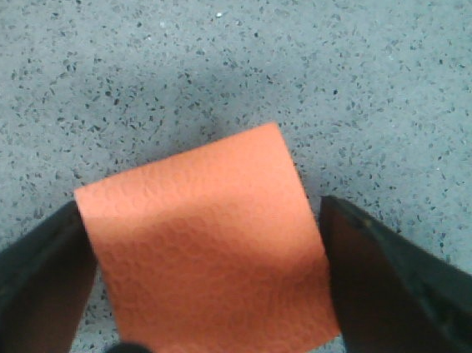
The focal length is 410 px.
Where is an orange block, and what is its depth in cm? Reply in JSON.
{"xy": [203, 234], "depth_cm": 10.6}
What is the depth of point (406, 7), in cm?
21.0
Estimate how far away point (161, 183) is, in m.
0.11
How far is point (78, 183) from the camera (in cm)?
17.0
